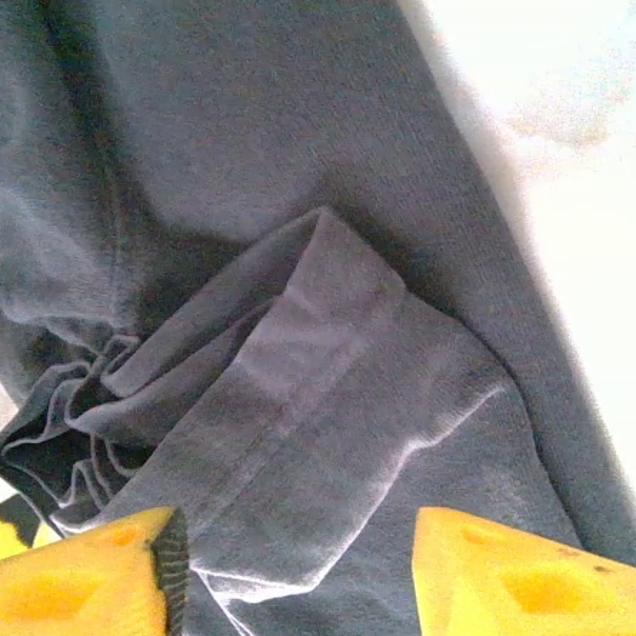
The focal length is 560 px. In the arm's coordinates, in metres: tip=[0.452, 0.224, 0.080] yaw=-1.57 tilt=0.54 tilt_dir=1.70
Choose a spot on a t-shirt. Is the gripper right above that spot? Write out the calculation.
T-shirt: pixel (310, 375)
Going straight down, the gripper lands at: (413, 375)
Gap right in the image ≈ -0.022 m
Gap up in the image ≈ -0.001 m
Image right, in the arm's axes = (cos(yaw), sin(yaw)) = (cos(-1.57), sin(-1.57)) = (0.001, -1.000)
Image up, in the arm's axes = (-sin(yaw), cos(yaw)) = (1.000, 0.001)
Move = gap right × image right + gap up × image up = -0.022 × (0.001, -1.000) + (-0.001) × (1.000, 0.001) = (-0.001, 0.022) m
Target = tip + move = (0.452, 0.224) + (-0.001, 0.022) = (0.451, 0.246) m
Distance to move = √((-0.001)² + 0.022²) = 0.022 m
Lined up (within 0.02 m)? 0.022 ≥ 0.02, so no
